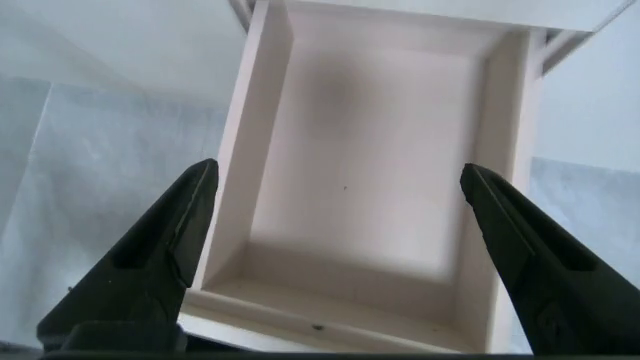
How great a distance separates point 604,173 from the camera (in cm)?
87.4

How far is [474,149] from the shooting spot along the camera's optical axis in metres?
0.515

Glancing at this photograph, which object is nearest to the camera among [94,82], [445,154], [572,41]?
[572,41]

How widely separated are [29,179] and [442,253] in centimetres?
124.2

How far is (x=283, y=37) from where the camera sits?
0.512 m

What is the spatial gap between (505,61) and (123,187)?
3.394 ft

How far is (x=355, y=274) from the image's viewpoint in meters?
0.511

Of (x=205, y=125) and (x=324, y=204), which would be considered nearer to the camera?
(x=324, y=204)

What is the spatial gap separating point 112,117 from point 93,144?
104 millimetres

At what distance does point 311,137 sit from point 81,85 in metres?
0.785

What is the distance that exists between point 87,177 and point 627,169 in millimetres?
1478

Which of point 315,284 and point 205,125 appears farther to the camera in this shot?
point 205,125

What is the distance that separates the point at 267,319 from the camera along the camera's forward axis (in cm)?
38.2

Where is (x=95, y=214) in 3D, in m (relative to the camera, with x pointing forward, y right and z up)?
(0.989, -0.680, -0.110)

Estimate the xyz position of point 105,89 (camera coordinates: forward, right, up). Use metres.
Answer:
(0.914, -0.601, 0.252)

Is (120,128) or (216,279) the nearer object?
(216,279)

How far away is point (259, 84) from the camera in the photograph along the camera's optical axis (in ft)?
1.542

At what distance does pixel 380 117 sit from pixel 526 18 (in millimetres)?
251

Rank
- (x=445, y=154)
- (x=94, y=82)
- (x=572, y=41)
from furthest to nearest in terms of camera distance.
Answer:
(x=94, y=82) → (x=445, y=154) → (x=572, y=41)

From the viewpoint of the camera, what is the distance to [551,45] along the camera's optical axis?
1.304 ft

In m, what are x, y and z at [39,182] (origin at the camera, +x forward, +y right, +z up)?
(1.029, -0.888, -0.012)

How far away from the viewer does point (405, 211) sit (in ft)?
1.751

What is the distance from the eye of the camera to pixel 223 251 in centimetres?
44.2
